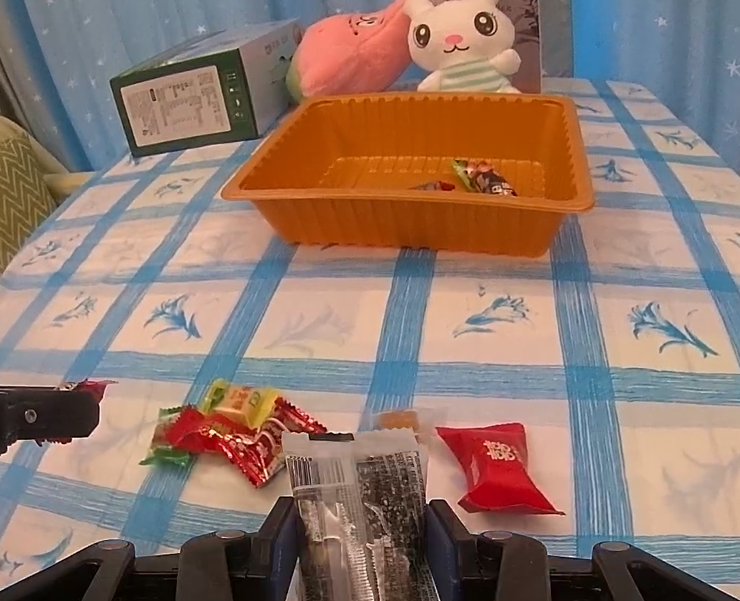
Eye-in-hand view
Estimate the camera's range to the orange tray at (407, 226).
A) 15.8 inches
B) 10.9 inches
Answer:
A)
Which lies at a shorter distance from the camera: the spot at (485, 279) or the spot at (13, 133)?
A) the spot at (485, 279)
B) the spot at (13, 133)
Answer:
A)
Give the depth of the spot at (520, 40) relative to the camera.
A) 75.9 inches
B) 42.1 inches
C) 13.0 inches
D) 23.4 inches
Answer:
D)
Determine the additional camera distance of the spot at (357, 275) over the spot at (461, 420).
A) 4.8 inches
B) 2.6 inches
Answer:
A)
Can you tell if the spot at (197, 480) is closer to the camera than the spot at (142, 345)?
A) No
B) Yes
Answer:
B)
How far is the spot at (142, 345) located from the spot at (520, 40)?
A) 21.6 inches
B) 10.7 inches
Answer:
A)
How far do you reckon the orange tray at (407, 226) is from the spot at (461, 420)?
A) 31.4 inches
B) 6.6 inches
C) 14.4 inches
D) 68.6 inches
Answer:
B)
